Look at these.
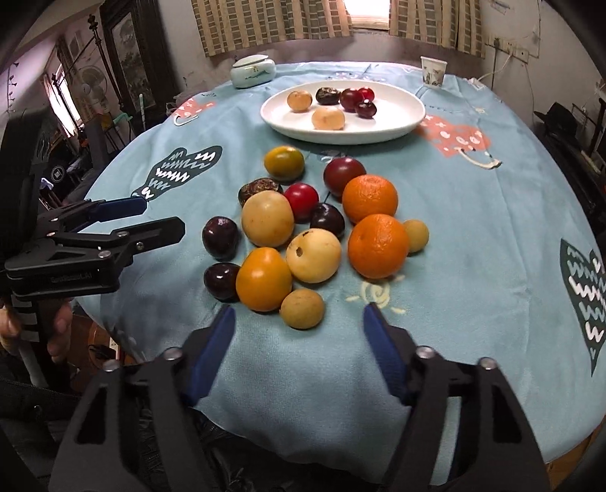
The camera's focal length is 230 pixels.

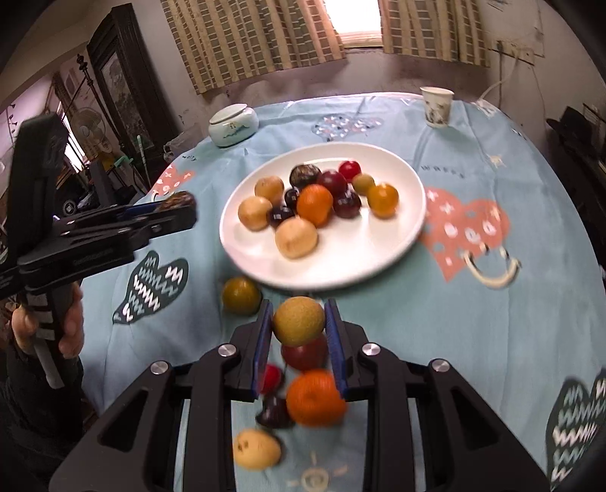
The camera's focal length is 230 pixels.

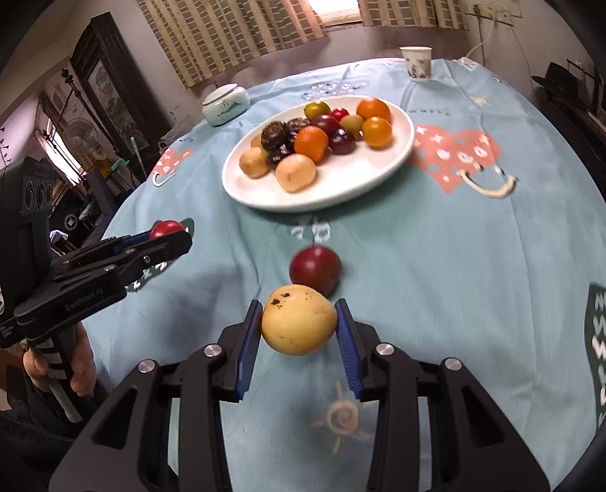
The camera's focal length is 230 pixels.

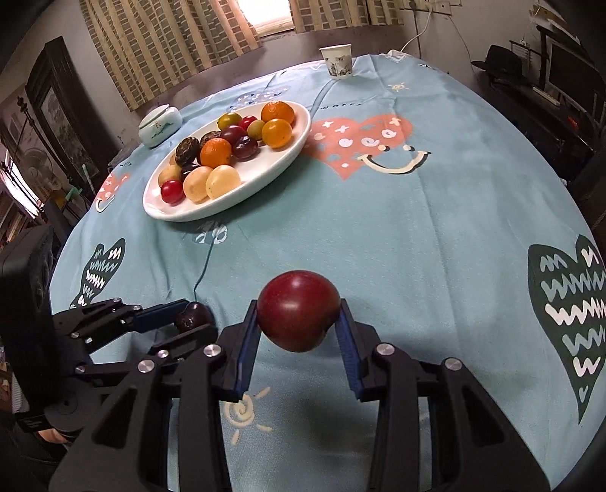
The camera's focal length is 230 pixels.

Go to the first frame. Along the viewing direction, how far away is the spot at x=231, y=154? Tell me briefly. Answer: Estimated at 30.0 cm.
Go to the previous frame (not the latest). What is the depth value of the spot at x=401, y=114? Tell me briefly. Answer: 24.2 cm, roughly.
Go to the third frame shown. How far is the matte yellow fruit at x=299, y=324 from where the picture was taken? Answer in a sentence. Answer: The matte yellow fruit at x=299, y=324 sits about 9.7 cm away.
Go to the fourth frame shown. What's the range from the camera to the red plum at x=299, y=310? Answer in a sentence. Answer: It's 9.3 cm away.
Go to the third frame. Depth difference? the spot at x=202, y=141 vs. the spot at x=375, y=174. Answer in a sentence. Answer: It's 31.5 cm farther away.
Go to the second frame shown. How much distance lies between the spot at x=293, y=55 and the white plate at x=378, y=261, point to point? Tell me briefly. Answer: About 102.5 cm, straight-line.
